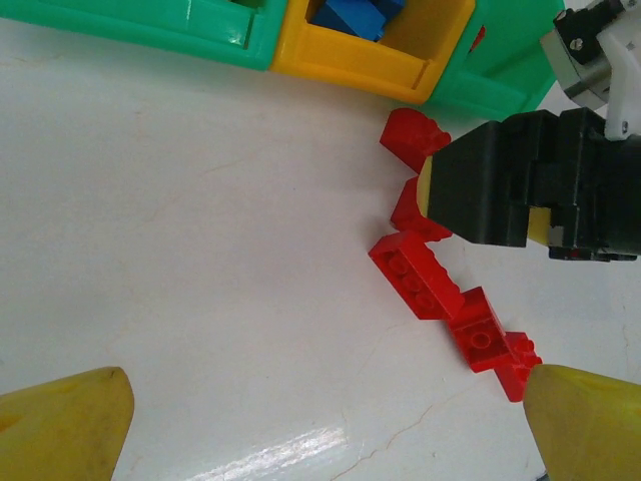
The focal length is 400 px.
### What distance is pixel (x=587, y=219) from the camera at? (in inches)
6.7

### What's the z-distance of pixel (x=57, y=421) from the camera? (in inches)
2.8

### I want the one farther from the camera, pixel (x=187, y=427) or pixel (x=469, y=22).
pixel (x=469, y=22)

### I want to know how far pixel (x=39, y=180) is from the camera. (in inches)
7.0

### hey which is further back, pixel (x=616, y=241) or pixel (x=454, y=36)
pixel (x=454, y=36)

